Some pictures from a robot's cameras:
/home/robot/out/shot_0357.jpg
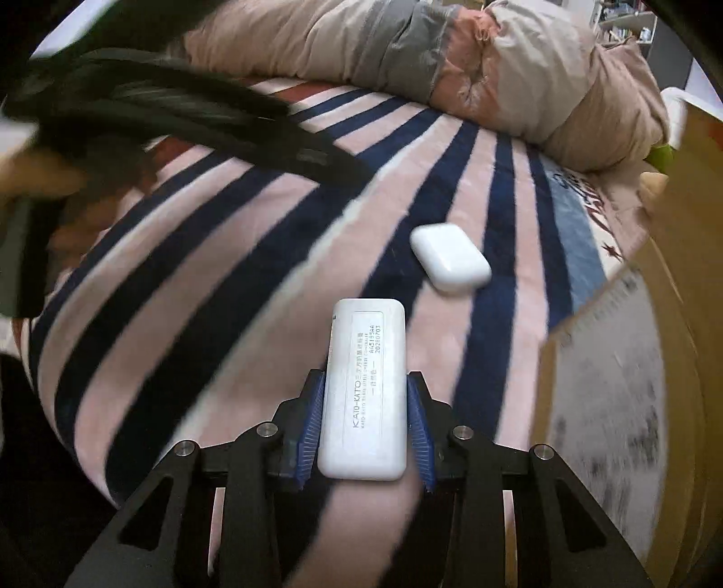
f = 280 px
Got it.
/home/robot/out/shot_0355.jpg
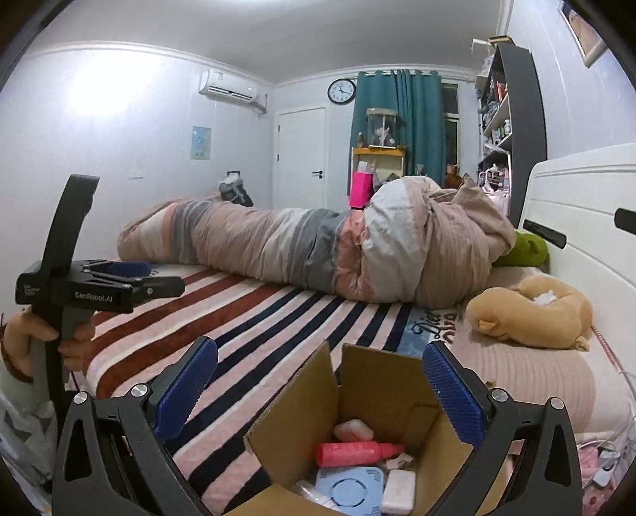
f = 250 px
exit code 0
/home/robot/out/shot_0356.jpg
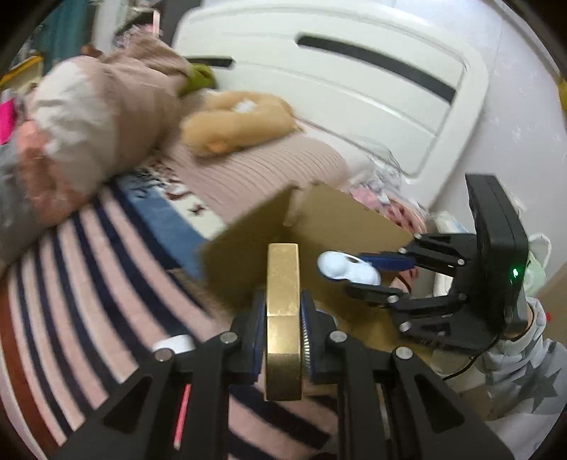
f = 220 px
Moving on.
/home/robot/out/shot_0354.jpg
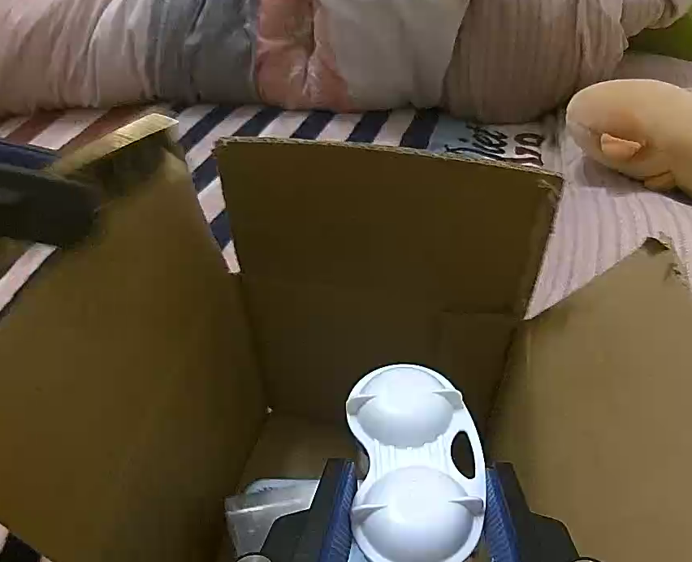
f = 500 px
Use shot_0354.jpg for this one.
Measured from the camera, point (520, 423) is 0.178 m away.
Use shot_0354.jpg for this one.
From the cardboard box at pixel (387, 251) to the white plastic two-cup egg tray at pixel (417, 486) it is 0.112 m.
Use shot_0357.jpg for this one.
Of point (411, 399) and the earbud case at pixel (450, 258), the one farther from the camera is the earbud case at pixel (450, 258).
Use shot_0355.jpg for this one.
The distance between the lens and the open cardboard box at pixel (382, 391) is 0.250 m.
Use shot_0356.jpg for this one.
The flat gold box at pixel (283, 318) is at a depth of 0.109 m.
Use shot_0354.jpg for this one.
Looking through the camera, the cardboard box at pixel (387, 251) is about 0.201 m away.
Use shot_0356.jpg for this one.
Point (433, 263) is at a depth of 0.172 m.
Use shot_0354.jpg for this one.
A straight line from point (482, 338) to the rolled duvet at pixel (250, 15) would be 0.531 m long.
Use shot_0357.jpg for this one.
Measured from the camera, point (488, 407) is 0.130 m away.
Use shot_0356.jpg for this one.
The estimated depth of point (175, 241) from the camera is 0.359 m.
